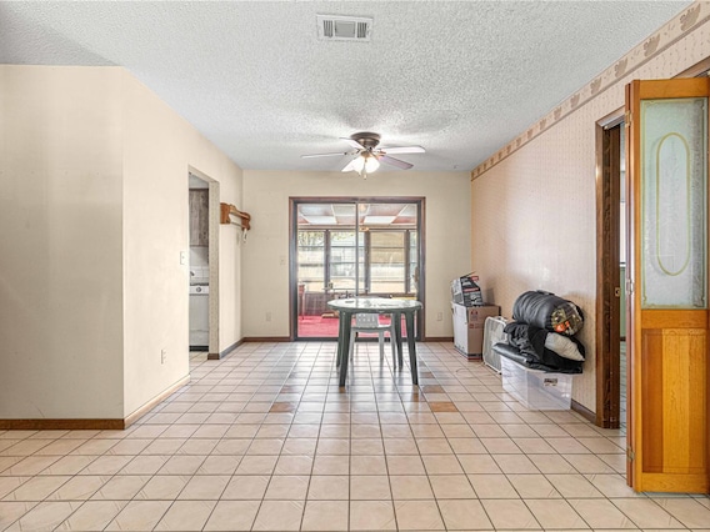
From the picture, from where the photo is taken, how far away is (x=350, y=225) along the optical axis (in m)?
6.25

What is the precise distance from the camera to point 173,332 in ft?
11.9

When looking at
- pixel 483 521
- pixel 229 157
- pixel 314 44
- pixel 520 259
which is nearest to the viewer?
pixel 483 521

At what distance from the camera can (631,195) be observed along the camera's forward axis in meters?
2.04

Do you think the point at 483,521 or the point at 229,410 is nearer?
the point at 483,521

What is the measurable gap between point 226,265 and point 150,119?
7.63ft

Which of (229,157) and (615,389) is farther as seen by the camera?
(229,157)

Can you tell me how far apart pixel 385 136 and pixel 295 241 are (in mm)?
2328

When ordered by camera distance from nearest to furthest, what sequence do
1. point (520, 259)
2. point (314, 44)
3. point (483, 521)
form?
point (483, 521), point (314, 44), point (520, 259)

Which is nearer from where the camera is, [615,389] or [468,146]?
[615,389]

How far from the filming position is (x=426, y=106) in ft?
11.4

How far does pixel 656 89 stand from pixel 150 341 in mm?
3705

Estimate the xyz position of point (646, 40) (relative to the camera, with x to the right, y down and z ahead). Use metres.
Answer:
(1.78, -1.38, 2.43)

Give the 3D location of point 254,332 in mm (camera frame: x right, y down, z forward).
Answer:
(-1491, 992, 5985)

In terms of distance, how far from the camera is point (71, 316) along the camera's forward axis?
2.81 m

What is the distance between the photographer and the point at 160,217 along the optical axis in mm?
3396

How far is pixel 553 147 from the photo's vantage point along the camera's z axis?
3.59 m

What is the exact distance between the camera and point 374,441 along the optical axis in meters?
2.63

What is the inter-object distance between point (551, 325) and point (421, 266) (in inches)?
117

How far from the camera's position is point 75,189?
9.21 ft

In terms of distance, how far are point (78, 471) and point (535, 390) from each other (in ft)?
10.6

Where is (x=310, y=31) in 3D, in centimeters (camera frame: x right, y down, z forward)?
(-26, -138, 236)

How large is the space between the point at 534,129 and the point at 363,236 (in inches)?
115
